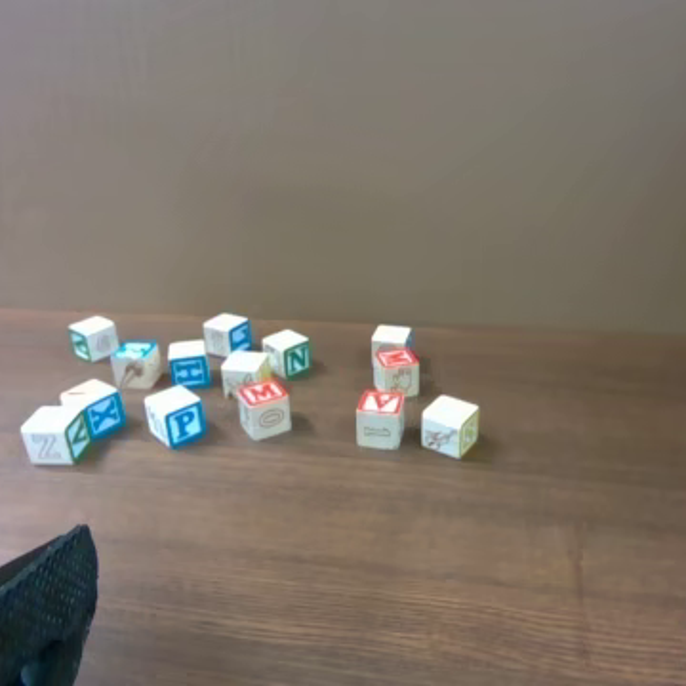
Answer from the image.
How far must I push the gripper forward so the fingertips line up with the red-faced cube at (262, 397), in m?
Something like 0.317 m.
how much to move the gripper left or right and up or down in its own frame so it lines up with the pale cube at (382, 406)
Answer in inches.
The sideways and vertical offset from the gripper's axis to the pale cube at (382, 406) is 0.4 in to the left and 6.0 in down.
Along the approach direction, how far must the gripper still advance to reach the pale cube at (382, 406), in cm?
It's 30.6 cm.
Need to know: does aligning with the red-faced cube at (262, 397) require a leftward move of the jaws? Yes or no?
Yes.
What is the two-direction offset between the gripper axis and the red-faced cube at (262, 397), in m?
It's 0.098 m to the left and 0.151 m down.
